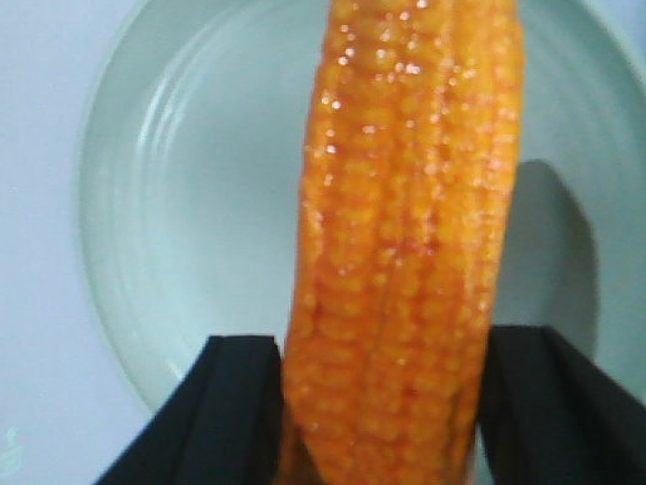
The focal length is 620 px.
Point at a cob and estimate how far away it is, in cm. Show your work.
Location: (410, 152)
Edges: (299, 218), (503, 236)
Apparent span = sqrt((503 - 299)^2 + (236 - 218)^2) = 205 px
True span: about 3.5 cm
Depth = focal length * true span / apparent span = 620 * 3.5 / 205 = 10.6 cm
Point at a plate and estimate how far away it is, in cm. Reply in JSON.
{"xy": [197, 117], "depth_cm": 22.5}
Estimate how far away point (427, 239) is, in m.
0.10
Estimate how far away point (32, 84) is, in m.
0.26
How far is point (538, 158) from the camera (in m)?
0.19
